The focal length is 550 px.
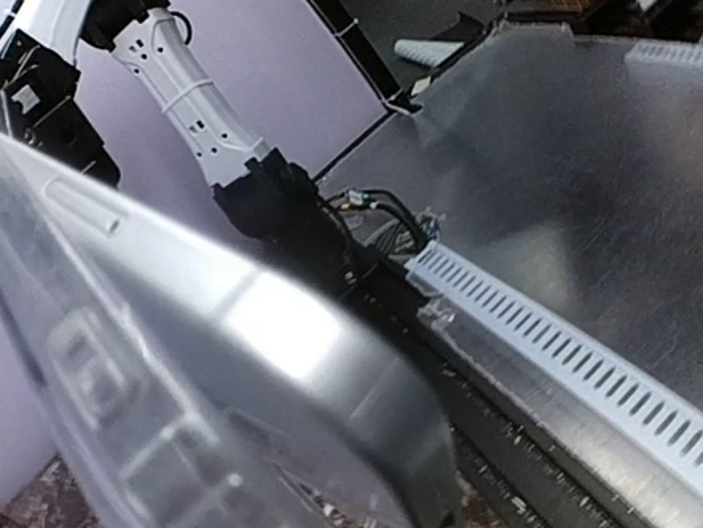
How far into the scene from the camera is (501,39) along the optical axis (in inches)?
31.50

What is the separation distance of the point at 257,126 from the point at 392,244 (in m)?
0.32

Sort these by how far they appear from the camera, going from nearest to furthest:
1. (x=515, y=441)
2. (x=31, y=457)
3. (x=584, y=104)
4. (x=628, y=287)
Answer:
(x=515, y=441)
(x=628, y=287)
(x=584, y=104)
(x=31, y=457)

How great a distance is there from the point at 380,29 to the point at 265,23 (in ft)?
12.35

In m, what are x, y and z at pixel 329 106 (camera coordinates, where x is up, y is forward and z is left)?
(0.236, 0.797, 0.032)

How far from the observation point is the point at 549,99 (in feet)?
1.95

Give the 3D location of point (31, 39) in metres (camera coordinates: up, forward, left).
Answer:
(0.154, 0.301, 0.211)

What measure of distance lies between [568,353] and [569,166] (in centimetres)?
21.4

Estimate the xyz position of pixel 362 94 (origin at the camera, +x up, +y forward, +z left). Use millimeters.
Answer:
(258, 810, -18)

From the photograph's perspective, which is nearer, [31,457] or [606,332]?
[606,332]

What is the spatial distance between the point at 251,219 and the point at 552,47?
1.568ft

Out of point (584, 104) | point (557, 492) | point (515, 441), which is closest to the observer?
point (557, 492)

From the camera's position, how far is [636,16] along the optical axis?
60.0cm

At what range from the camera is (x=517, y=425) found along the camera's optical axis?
1.117 feet

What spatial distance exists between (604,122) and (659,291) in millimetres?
237

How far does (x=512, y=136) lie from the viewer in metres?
0.59

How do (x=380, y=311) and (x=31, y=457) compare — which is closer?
(x=380, y=311)

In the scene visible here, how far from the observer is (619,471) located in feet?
0.90

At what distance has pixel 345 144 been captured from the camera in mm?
828

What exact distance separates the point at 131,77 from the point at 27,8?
0.36 metres

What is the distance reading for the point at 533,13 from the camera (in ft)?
2.64

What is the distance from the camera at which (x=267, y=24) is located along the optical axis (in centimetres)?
71.9

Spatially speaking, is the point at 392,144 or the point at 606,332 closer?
the point at 606,332
